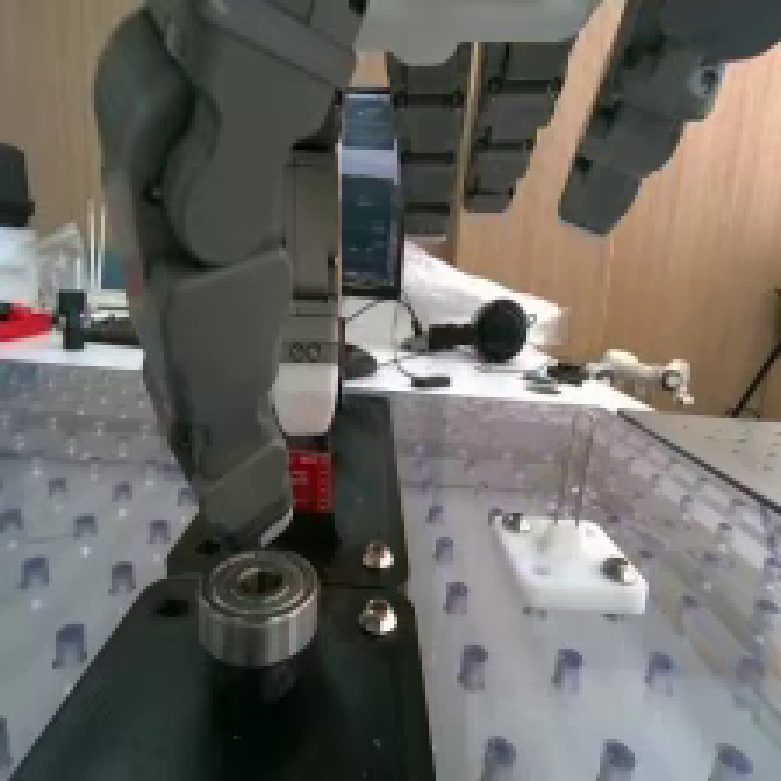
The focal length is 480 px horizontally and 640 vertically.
Suppose the fingers open to 1 centimeter. Is the round metal bearing narrow enough to slip between them? Nope.
Which lateral direction should the round metal bearing be displaced in so that it is horizontally centred in the frame, the camera remaining stationary? Right.
